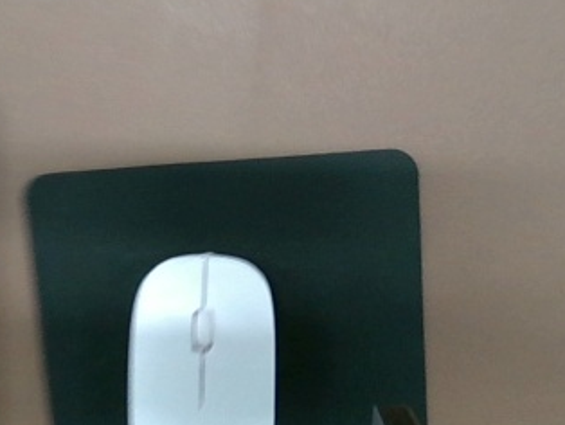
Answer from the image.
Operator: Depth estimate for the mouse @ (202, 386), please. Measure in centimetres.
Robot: 28.2
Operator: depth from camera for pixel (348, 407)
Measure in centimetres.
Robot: 31.2
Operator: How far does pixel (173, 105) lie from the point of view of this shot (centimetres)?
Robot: 28.0
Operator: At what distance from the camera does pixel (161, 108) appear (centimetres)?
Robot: 28.0
